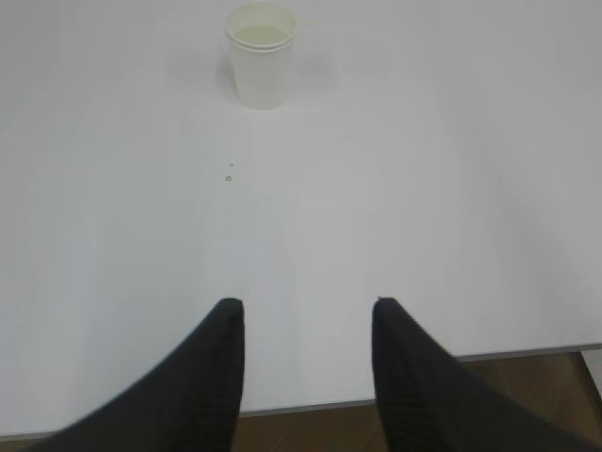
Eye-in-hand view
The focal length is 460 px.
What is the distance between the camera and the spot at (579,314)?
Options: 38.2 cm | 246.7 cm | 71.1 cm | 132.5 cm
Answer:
38.2 cm
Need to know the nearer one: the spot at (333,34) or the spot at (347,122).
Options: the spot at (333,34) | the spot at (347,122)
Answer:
the spot at (347,122)
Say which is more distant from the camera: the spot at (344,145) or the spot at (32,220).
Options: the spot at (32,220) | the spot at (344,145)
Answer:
the spot at (344,145)
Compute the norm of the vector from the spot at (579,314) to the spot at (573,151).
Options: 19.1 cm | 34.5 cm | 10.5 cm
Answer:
19.1 cm
